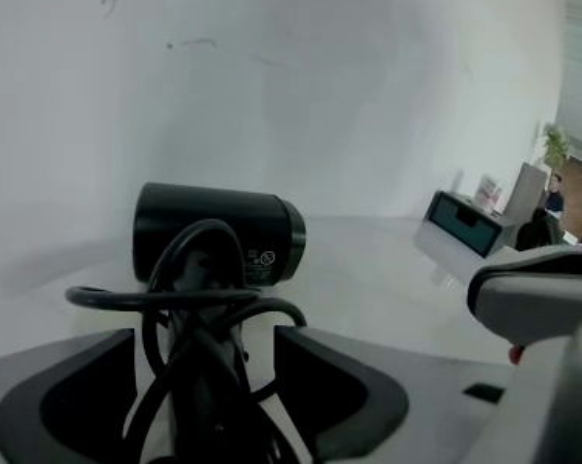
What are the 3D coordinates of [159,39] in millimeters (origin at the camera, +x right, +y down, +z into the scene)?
(-96, -163, 135)

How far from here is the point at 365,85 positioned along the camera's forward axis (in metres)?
0.272

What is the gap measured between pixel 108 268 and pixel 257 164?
215 mm

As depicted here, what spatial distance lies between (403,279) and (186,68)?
0.352 m

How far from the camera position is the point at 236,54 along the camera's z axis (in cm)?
17.8

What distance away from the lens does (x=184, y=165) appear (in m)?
0.207

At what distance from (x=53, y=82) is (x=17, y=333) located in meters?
0.272

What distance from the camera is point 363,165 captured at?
1.127 feet

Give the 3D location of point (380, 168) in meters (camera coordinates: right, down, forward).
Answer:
(0.142, -0.095, 0.367)

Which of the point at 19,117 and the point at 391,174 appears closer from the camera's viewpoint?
the point at 19,117

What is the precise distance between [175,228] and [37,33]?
0.204 meters

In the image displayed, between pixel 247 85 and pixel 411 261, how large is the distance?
332mm

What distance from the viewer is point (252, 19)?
167 mm

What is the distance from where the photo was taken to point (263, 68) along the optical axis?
19.8cm

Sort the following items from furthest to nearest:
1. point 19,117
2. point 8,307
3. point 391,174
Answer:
point 391,174
point 8,307
point 19,117

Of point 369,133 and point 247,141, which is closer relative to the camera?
point 247,141

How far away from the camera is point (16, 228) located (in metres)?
0.130

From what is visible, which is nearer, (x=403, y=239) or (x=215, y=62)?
(x=215, y=62)

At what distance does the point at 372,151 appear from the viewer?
339 mm

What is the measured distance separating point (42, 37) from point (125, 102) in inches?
3.73

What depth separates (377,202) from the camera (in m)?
0.409

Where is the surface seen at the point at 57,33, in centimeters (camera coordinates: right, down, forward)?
(-16.7, -16.2, 8.3)

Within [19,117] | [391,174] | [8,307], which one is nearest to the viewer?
[19,117]
